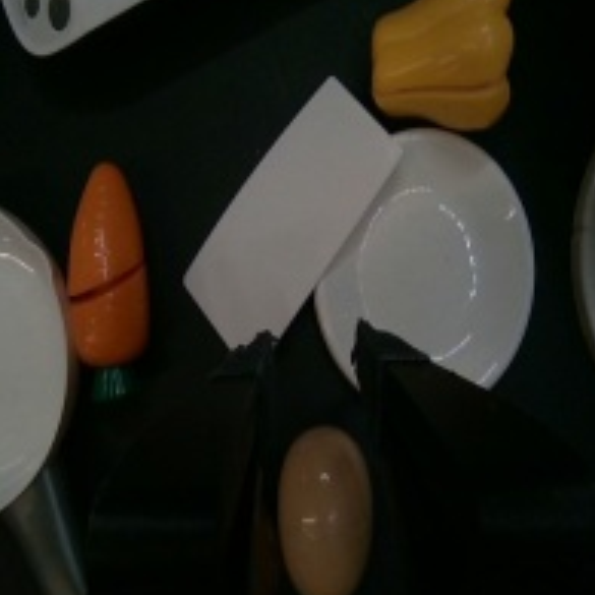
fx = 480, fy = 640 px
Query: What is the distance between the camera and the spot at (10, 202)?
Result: Close to 9.6 inches.
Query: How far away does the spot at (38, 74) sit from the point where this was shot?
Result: The camera is 9.6 inches from the spot at (38, 74).
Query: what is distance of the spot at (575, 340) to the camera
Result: Depth: 9.3 inches.
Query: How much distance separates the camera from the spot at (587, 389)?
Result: Somewhere near 9.2 inches.
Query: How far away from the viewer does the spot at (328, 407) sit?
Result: Roughly 9.3 inches.
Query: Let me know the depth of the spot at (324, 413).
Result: 9.3 inches or so.
